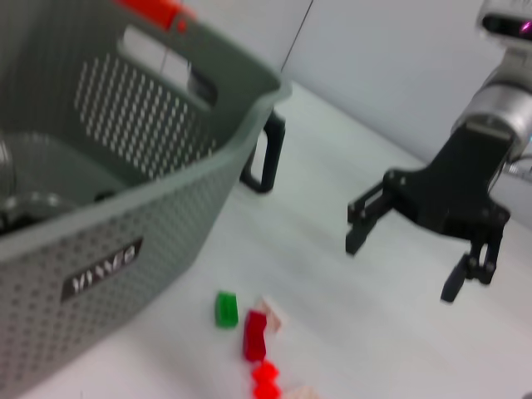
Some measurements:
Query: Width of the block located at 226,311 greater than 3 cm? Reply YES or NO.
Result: NO
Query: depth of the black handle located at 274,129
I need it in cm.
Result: 53.3 cm
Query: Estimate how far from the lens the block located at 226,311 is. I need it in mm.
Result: 429 mm
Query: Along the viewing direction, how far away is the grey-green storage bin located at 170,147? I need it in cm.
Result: 47.2 cm
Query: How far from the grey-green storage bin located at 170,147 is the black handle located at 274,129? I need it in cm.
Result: 11.9 cm
